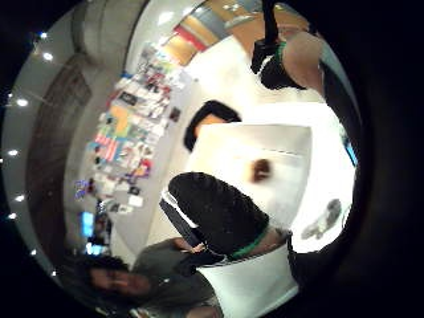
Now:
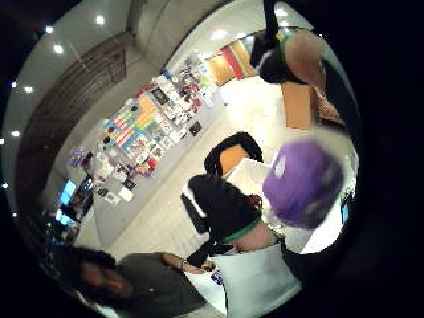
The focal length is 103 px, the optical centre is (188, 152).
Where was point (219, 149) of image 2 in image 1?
[193, 125]
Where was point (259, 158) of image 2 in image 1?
[235, 119]
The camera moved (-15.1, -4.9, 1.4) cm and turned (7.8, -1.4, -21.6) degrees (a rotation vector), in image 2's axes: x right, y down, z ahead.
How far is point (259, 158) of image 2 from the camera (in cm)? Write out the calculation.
In image 1: (235, 119)
Lens distortion: too large to triangulate
Estimated depth ~ 85.7 cm
